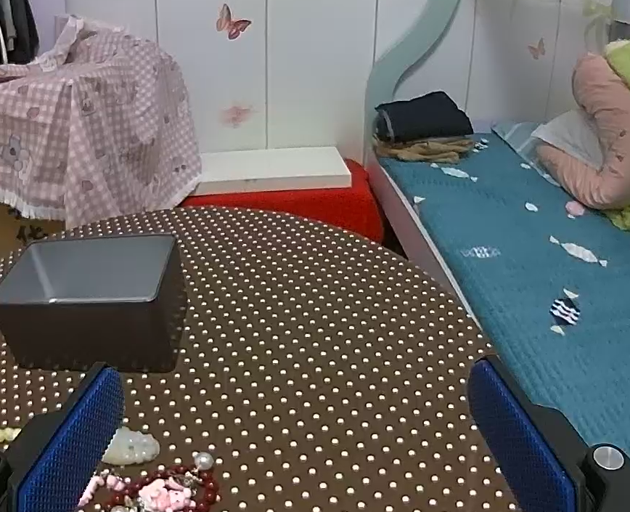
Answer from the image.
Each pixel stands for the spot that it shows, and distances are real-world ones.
**Question:** How far off is the spot at pixel (504, 99) from the spot at pixel (562, 372)? Round it. Reply in plain English.
**Answer:** A string stretched from the spot at pixel (562, 372) to the spot at pixel (504, 99) would measure 138 centimetres.

**Question:** I need to know: is the spot at pixel (504, 99) over 85 centimetres from the camera?
**Answer:** Yes

**Question:** Estimate the distance from the camera to the spot at pixel (355, 300). Round it. Reply in plain English.
**Answer:** The distance between the lens and the spot at pixel (355, 300) is 41 centimetres.

**Question:** For this image, is the camera closer to the spot at pixel (562, 372) or not, when compared with the spot at pixel (101, 38)?
**Answer:** Yes

**Question:** How far does the spot at pixel (355, 300) sit from the spot at pixel (101, 38)? Round it. Reply in plain English.
**Answer:** distance from the spot at pixel (101, 38) to the spot at pixel (355, 300) is roughly 138 centimetres

**Question:** Seen from the camera, which is farther off, the spot at pixel (138, 273) or the spot at pixel (105, 126)? Reply in plain English.
**Answer:** Out of the spot at pixel (138, 273) and the spot at pixel (105, 126), the one further from the camera is the spot at pixel (105, 126).

**Question:** Estimate how far from the lens the spot at pixel (578, 301) is. Round it. Reply in plain English.
**Answer:** The spot at pixel (578, 301) is at a depth of 86 centimetres.

**Question:** How far off is the spot at pixel (105, 126) from the spot at pixel (138, 273)? Round it. Reply in plain English.
**Answer:** In the real scene, the spot at pixel (138, 273) and the spot at pixel (105, 126) are separated by 80 centimetres, point to point.

